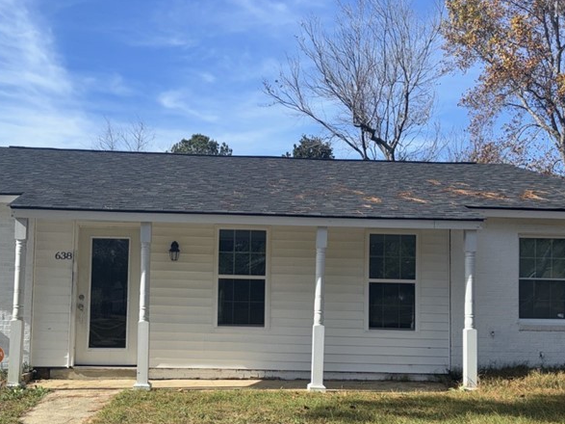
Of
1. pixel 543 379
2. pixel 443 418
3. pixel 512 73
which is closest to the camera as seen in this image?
pixel 443 418

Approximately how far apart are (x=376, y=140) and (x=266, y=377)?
18.4 meters

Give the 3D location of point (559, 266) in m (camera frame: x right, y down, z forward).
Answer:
(4.64, 0.94, 10.33)

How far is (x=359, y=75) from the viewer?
2585 centimetres

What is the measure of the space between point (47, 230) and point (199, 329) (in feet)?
9.58

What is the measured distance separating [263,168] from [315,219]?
3.42m

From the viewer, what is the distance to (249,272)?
32.3 feet

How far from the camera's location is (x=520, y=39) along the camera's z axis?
70.2ft

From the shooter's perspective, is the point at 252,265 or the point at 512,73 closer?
the point at 252,265

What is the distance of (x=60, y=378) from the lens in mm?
9134

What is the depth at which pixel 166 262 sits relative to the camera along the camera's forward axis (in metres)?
9.75

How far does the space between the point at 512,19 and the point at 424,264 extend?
48.1 ft

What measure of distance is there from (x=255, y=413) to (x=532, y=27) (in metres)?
19.5

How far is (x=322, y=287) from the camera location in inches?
360

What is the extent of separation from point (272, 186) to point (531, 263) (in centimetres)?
454

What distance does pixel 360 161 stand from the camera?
1319cm

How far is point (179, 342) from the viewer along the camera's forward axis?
9.57 m

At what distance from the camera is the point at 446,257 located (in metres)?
10.1

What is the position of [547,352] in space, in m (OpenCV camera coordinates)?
(4.38, 2.34, 10.08)

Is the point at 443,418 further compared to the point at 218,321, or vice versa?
the point at 218,321

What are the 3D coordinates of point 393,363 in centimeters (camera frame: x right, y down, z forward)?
(181, 249, 980)

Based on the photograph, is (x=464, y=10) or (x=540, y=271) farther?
(x=464, y=10)

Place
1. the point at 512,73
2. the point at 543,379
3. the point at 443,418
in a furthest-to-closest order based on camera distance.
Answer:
1. the point at 512,73
2. the point at 543,379
3. the point at 443,418
